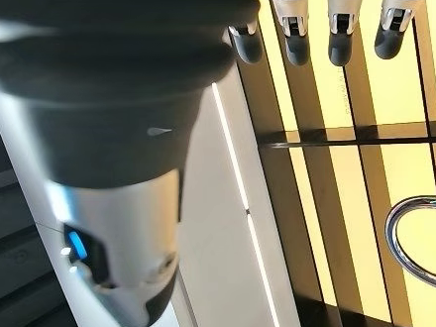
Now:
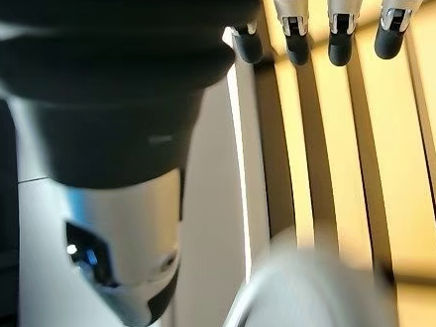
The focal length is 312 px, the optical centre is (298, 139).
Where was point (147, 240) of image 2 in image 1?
on the gripper
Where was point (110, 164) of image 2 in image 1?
on the gripper
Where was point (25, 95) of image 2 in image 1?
on the gripper
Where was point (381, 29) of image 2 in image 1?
on the gripper
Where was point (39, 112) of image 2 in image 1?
on the gripper
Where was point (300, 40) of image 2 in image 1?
on the gripper
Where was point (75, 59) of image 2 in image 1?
on the gripper
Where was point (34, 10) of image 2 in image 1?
on the gripper
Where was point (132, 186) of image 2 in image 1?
on the gripper
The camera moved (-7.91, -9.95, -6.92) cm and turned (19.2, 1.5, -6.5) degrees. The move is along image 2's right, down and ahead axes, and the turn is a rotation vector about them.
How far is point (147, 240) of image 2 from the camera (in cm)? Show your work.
In image 1: it moves with the camera, so can't triangulate
Depth by eye ≈ 6.5 cm
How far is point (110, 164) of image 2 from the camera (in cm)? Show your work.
In image 1: it moves with the camera, so can't triangulate
Depth by eye ≈ 5.5 cm
